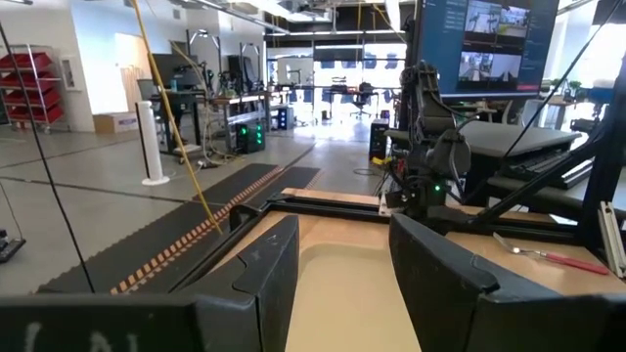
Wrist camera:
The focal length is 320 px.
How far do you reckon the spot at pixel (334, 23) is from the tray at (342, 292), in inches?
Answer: approx. 235.0 inches
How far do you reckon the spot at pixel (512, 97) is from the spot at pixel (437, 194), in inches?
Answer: approx. 35.8 inches
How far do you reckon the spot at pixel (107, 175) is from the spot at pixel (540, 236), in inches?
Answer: approx. 173.7 inches
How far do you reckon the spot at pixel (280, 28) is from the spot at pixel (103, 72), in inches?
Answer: approx. 130.3 inches
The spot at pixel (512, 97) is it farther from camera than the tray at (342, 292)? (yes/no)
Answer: yes
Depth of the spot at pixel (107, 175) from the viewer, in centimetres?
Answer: approx. 386.3 centimetres
